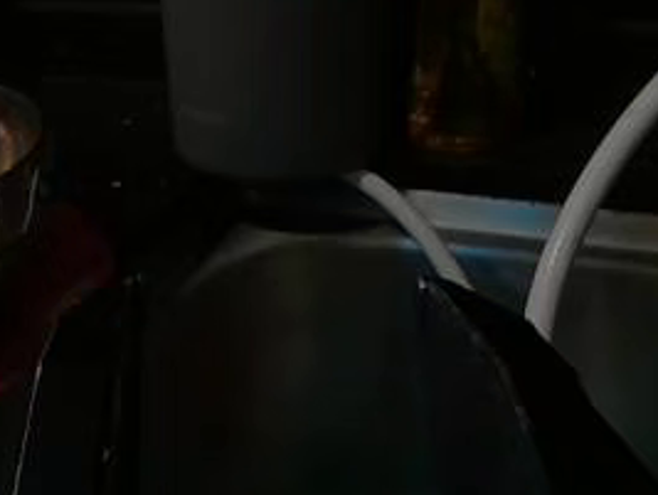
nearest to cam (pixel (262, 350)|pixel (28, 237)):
pixel (28, 237)
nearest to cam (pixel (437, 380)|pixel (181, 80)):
pixel (437, 380)
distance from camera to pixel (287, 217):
49.5 centimetres
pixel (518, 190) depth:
47.9 centimetres
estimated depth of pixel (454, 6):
46.8 centimetres
